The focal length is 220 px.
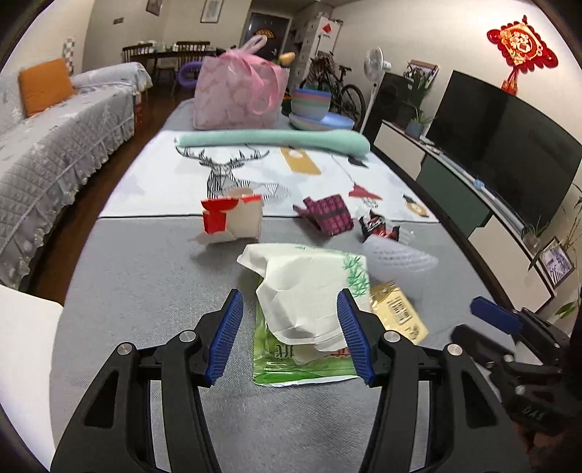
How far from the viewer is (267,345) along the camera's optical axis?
15.6cm

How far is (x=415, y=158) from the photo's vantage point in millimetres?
1314

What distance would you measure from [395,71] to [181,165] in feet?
8.269

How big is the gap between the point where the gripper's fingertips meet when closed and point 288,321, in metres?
0.018

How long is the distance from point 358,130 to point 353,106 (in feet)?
1.140

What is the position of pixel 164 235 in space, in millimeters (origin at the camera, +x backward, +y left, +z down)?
(-216, 138, -2)

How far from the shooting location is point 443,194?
3.694 feet

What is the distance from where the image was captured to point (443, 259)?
1.020ft

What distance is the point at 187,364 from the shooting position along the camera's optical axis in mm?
61

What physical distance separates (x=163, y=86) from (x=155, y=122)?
7.658 feet

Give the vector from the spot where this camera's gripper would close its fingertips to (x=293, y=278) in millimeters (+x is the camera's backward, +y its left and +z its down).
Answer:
(-17, -2, -7)

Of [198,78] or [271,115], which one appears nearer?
[198,78]

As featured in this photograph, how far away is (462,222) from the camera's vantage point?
100.2 centimetres

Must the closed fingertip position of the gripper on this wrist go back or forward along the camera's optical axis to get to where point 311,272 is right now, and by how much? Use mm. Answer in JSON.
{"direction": "forward", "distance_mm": 24}

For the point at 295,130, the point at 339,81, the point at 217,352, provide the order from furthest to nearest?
the point at 339,81, the point at 295,130, the point at 217,352

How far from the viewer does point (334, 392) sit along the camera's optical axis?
0.143 m

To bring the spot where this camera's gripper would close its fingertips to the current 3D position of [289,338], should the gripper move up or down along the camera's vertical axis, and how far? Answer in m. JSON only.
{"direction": "down", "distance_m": 0.031}

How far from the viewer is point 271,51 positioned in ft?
13.951

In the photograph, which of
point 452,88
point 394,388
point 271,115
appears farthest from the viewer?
point 452,88

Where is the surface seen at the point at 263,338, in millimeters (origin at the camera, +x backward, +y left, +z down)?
(-160, 22, 79)

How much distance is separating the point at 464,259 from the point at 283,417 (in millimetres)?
406

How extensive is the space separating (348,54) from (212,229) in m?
3.678

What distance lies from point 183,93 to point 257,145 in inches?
130.63

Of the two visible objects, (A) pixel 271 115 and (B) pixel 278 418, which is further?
(A) pixel 271 115

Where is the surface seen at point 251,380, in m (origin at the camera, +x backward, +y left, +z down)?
(-0.139, 0.029, 0.105)

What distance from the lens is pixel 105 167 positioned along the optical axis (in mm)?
911

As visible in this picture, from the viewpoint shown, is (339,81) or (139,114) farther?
(339,81)
